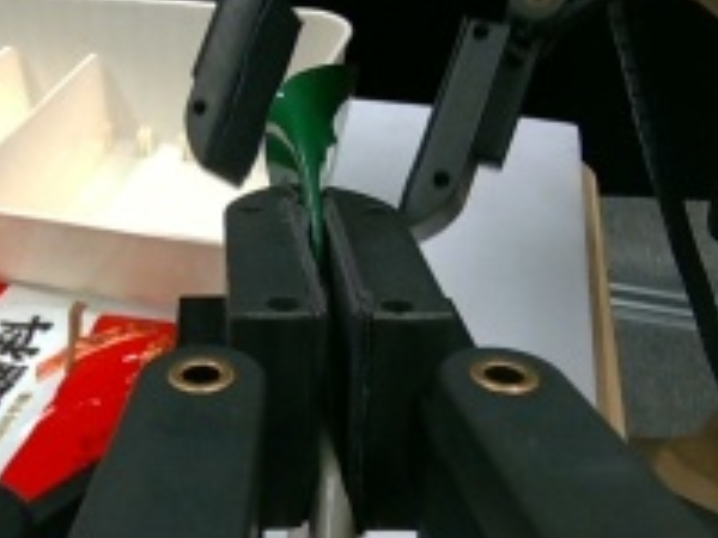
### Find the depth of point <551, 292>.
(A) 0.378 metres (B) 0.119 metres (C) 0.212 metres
A

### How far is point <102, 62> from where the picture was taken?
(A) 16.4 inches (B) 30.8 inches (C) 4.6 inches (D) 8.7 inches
A

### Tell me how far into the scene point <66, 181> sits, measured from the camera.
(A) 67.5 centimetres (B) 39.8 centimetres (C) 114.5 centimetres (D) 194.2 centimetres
B

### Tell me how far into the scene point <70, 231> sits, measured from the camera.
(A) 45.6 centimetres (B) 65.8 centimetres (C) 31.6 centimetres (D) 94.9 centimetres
C

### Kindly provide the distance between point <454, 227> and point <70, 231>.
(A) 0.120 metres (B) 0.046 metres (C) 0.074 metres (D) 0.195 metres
D

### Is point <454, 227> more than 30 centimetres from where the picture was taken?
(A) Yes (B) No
A

